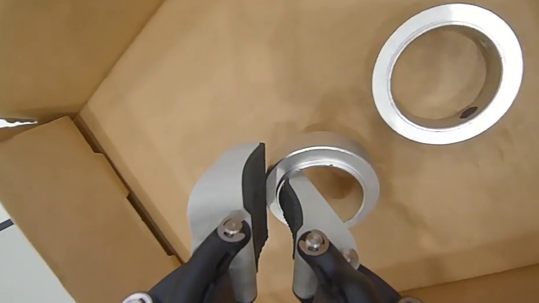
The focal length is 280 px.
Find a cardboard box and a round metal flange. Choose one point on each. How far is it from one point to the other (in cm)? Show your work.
Cardboard box: at (163, 15), depth ≈ 14.8 cm
Round metal flange: at (487, 28), depth ≈ 8.8 cm
Difference in the image plane ≈ 13.7 cm
Depth difference = 14.8 − 8.8 = 6.0 cm
Straight-line distance = √(difference in the image plane² + depth difference²) = √(13.7² + 6.0²) = 15.0 cm
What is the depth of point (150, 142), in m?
0.186
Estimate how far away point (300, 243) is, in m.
0.087
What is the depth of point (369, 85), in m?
0.119
